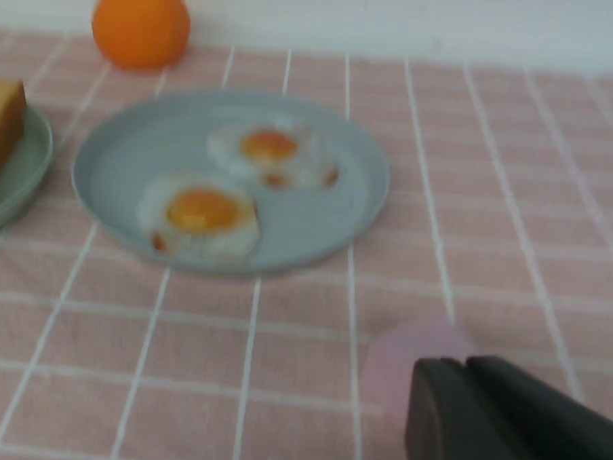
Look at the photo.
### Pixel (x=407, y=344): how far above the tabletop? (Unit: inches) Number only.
1.8

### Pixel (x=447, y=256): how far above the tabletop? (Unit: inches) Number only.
0.0

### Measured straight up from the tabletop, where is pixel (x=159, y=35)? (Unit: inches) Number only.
1.2

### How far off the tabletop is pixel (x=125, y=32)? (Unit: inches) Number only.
1.4

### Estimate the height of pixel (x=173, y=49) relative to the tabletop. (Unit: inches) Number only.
0.7

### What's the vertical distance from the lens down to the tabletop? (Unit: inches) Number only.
8.8

